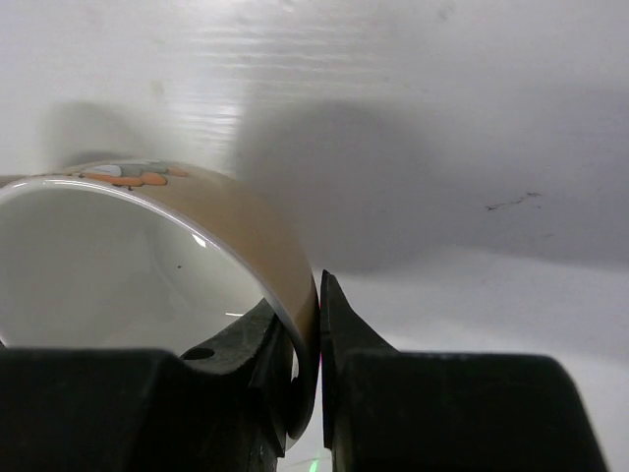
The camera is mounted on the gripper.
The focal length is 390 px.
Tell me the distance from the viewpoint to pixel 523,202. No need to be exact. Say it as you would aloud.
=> Thirteen centimetres.
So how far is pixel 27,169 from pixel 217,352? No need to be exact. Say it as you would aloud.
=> Twenty-five centimetres.
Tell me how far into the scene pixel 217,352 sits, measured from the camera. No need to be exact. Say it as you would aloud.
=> Seven centimetres.
